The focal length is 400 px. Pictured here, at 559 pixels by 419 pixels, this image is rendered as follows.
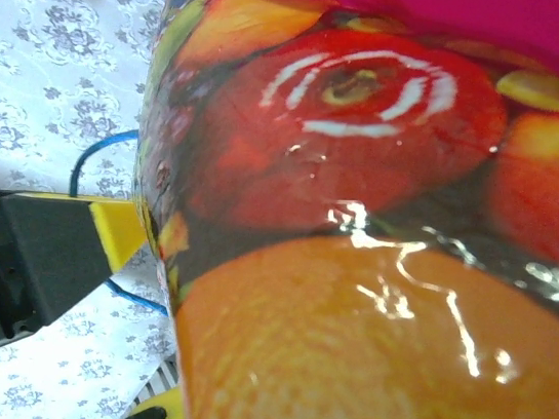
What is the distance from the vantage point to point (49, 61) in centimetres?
38.0

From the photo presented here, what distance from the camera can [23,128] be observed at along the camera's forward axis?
391 mm

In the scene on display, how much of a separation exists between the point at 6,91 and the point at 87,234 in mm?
278

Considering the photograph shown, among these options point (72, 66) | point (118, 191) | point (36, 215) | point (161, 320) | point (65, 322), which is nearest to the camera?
point (36, 215)

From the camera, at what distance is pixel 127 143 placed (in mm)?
453

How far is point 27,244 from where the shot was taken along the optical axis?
174 millimetres

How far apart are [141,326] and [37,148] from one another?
11.31 inches

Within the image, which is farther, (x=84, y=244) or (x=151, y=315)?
(x=151, y=315)

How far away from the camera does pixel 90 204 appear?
18.3 centimetres

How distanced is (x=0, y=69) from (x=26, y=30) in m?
0.042

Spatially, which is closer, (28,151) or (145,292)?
(28,151)

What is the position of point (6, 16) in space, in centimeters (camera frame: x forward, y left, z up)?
(35.0, 23.8, 16.8)

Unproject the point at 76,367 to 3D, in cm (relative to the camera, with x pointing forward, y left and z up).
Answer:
(54.2, 27.5, -21.3)

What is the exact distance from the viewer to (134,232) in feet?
0.656

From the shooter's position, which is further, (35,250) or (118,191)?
(118,191)

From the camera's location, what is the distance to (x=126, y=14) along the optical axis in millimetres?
399

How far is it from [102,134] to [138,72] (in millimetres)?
77

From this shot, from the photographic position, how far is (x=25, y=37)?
1.191ft

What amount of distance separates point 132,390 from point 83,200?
1.766 ft

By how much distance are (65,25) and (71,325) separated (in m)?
0.353

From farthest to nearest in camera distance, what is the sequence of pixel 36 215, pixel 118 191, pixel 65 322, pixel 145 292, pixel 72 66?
pixel 145 292, pixel 65 322, pixel 118 191, pixel 72 66, pixel 36 215

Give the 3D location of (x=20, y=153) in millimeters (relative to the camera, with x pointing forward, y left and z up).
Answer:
(399, 258, 56)

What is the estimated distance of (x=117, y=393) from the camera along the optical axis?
60.4cm
